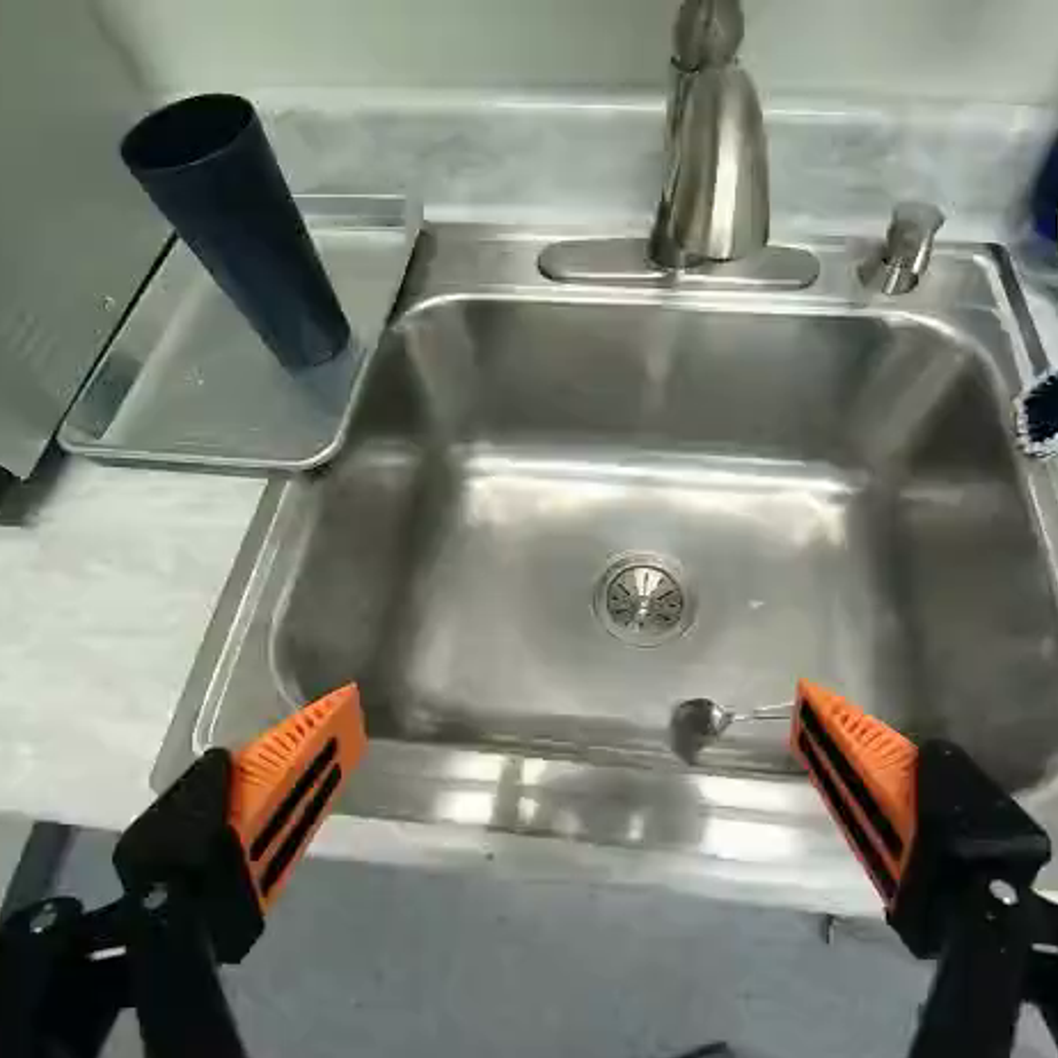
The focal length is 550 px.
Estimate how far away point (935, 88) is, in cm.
45.9
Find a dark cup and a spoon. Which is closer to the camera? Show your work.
Dark cup: at (248, 250), depth: about 37.9 cm
Spoon: at (701, 729), depth: about 54.0 cm
Compare the depths: 37.9 < 54.0
Answer: dark cup
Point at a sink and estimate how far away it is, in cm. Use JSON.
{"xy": [509, 553], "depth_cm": 63.4}
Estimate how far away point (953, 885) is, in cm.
10.9
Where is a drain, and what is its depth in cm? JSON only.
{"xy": [644, 596], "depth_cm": 61.6}
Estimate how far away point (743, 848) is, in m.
0.314
